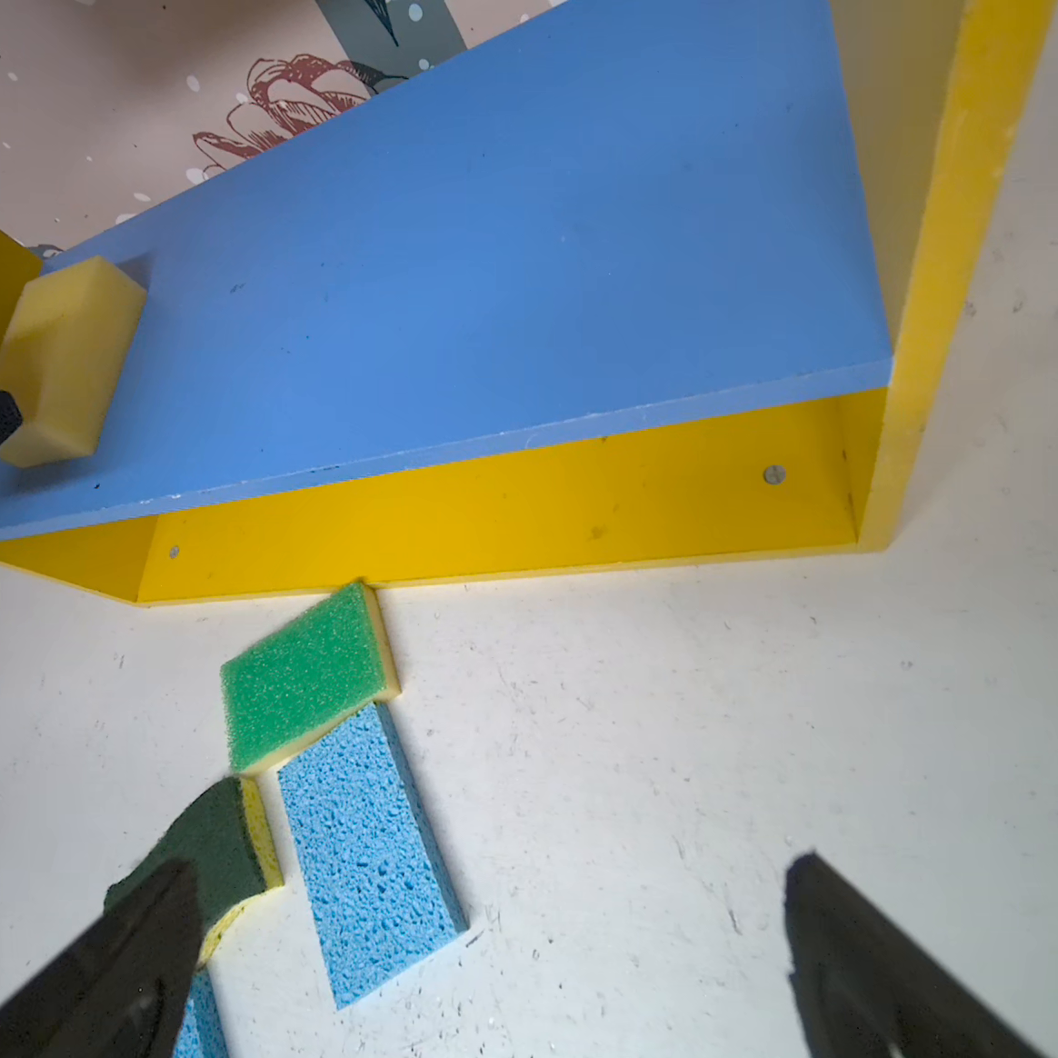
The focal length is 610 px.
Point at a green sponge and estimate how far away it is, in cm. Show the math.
Location: (298, 683)
Opposite edges: (227, 725), (384, 632)
Span in the image = √((384 − 227)² + (725 − 632)²) = 182 px
Physical span ≈ 11.7 cm
Distance from the camera = focal length × physical span / span in the image = 610 × 11.7 / 182 = 39.2 cm
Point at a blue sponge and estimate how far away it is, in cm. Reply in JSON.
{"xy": [389, 918], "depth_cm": 30.3}
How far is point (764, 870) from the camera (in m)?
0.255
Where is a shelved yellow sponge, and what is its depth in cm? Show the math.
Location: (74, 324)
Opposite edges: (24, 467), (94, 257)
Span in the image = √((94 − 24)² + (467 − 257)²) = 221 px
Physical span ≈ 11.3 cm
Distance from the camera = focal length × physical span / span in the image = 610 × 11.3 / 221 = 31.2 cm
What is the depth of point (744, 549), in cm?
28.9
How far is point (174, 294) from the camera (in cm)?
33.9
